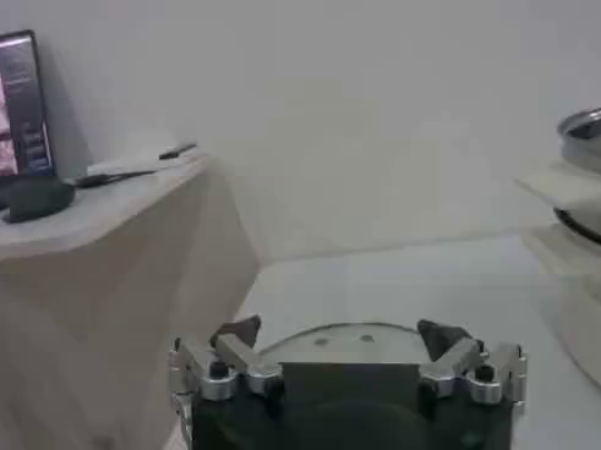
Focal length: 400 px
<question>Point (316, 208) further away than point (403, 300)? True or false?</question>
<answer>True.</answer>
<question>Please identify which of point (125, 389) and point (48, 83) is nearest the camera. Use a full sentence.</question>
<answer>Between point (125, 389) and point (48, 83), the one closer to the camera is point (48, 83).</answer>
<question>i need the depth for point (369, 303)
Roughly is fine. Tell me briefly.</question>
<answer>Point (369, 303) has a depth from the camera of 55 cm.</answer>
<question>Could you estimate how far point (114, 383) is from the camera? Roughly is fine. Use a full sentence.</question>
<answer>The distance from the camera to point (114, 383) comes out to 91 cm.</answer>
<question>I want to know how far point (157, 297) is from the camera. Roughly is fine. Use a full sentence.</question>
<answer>The estimated depth of point (157, 297) from the camera is 82 cm.</answer>
